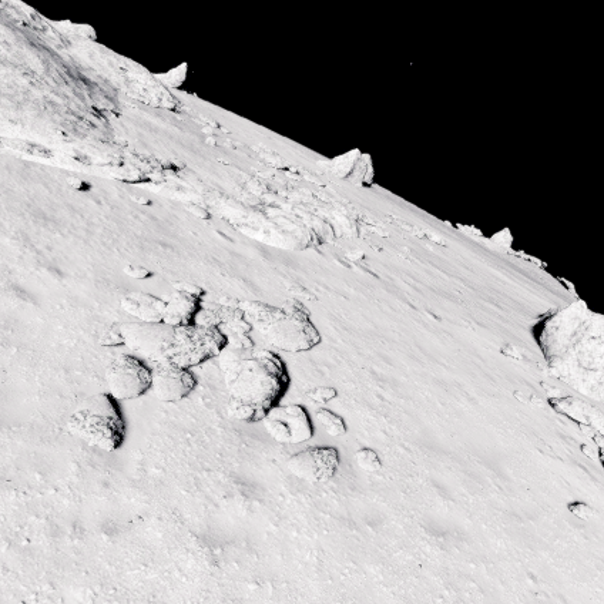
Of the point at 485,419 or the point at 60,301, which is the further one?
the point at 485,419

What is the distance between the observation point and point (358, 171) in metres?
34.4

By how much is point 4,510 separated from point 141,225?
920 cm

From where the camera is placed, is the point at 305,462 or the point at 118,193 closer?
the point at 305,462

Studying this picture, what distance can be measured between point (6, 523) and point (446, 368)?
11.2 m

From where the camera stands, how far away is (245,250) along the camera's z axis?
15258 mm

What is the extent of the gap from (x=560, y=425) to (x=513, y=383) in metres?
1.92

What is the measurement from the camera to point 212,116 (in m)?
35.1

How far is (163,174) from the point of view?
57.9 feet

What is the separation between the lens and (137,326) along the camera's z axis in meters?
9.58

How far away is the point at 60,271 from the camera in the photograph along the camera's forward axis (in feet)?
34.9

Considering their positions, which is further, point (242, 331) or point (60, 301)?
point (242, 331)

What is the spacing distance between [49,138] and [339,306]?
34.1 feet

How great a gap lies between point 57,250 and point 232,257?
4689mm

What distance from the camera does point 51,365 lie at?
832 cm

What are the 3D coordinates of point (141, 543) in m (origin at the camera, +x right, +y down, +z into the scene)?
(-2.20, 3.35, 6.24)

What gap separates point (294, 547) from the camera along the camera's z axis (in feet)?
22.6

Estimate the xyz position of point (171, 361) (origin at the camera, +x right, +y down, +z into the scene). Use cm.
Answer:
(-253, 121, 925)

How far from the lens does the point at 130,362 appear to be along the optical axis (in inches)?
347

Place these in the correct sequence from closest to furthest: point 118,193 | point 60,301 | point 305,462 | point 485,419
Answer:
point 305,462
point 60,301
point 485,419
point 118,193

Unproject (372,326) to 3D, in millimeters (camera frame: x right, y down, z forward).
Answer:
(2232, 805, 14010)

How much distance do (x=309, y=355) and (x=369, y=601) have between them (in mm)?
5938

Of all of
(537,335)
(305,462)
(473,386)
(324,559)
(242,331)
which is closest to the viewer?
(324,559)
